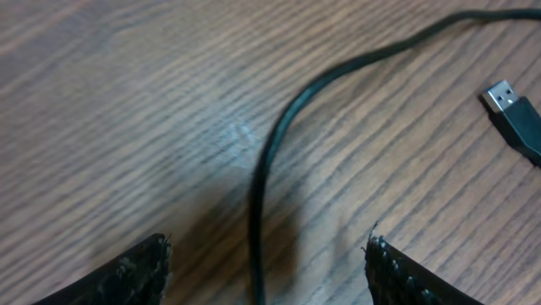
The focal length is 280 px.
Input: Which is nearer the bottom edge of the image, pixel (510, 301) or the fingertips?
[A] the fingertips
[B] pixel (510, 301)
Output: B
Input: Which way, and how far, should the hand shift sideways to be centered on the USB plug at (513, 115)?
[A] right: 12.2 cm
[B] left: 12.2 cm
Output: A
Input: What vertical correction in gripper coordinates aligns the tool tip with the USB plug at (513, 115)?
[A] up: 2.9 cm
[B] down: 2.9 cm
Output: A
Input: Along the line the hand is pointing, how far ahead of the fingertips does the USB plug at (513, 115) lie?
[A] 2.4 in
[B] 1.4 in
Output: A
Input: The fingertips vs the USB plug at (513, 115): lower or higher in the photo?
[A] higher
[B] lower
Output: B
